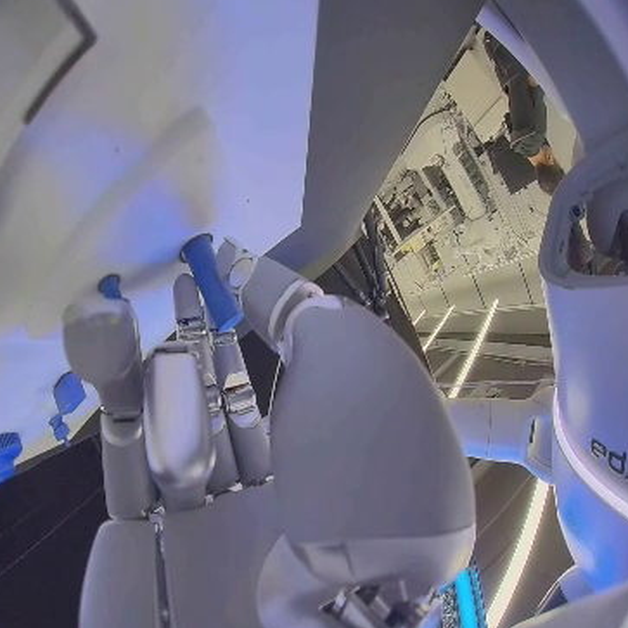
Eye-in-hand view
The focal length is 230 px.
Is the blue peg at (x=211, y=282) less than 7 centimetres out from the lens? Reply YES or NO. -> NO
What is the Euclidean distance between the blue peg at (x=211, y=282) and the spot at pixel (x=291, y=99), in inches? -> 3.2 inches
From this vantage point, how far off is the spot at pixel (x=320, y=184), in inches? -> 7.5 inches
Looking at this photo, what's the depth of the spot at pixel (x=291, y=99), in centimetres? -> 9.1 centimetres
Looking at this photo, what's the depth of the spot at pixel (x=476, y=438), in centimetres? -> 33.1 centimetres
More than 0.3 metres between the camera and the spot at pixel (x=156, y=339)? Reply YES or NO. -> NO
